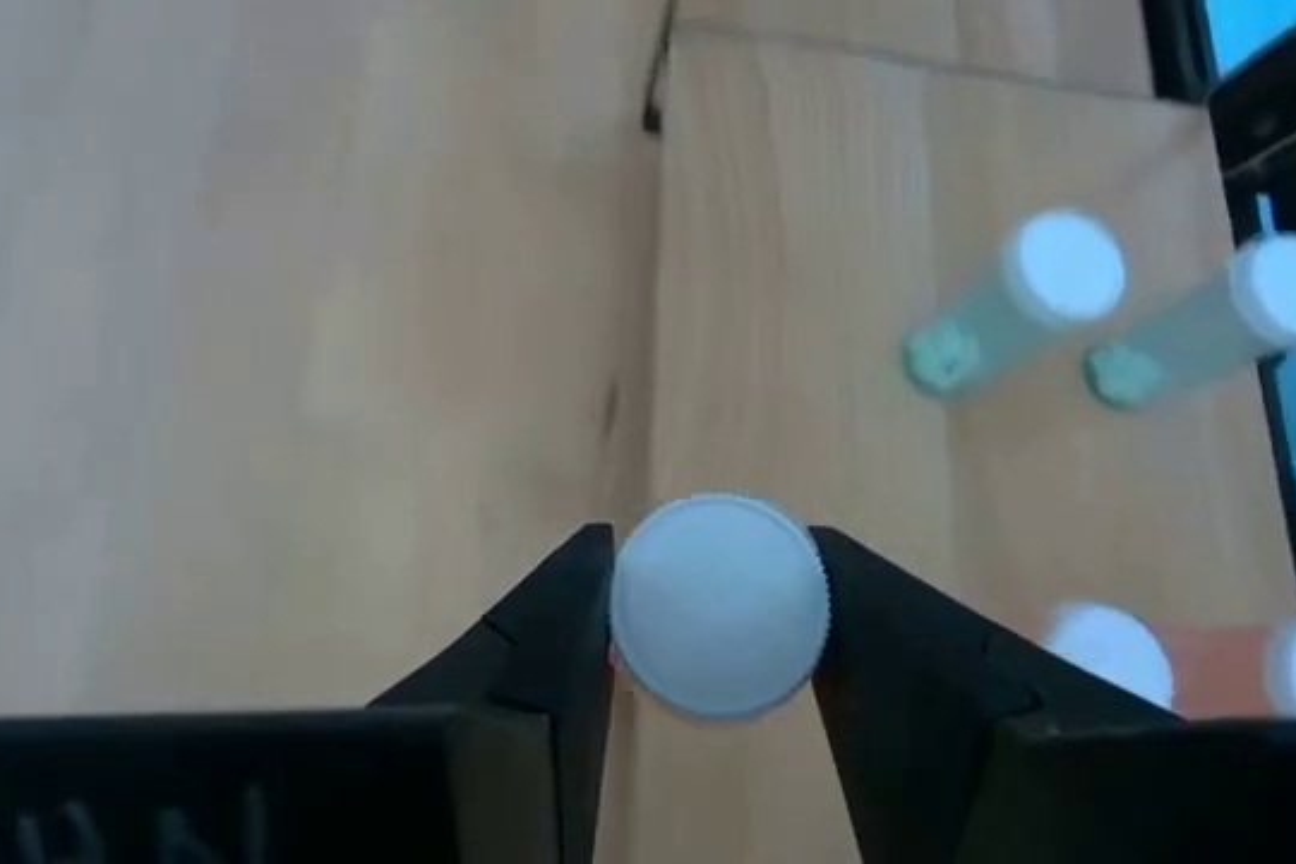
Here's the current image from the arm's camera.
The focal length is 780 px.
Q: Taking the bottle seen at (1052,284) as the fixed target, in which direction, right or left, must the white cap seen at (721,596) travel within the frame?
A: right
Q: Thinking about the bottle seen at (1052,284), would the white cap seen at (721,596) need to go farther away from the camera or closer to the camera to end up in the same spot?
A: farther
Q: Vertically in the image, from the bottle seen at (1052,284) to the white cap seen at (721,596): up or down?
A: down
